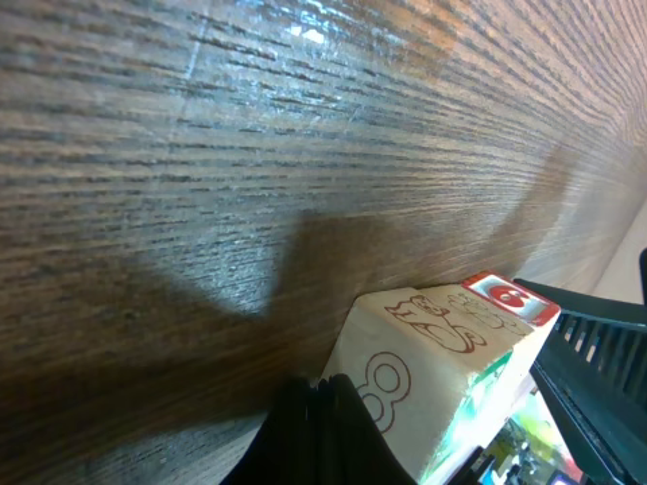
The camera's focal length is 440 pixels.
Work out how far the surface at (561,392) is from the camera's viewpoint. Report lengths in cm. 16cm.
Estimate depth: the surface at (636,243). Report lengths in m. 0.68m.
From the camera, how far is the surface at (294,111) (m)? 0.06m.
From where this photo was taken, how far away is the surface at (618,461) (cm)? 15cm.
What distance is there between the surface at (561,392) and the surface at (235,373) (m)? 0.14m.
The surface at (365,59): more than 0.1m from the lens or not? No.
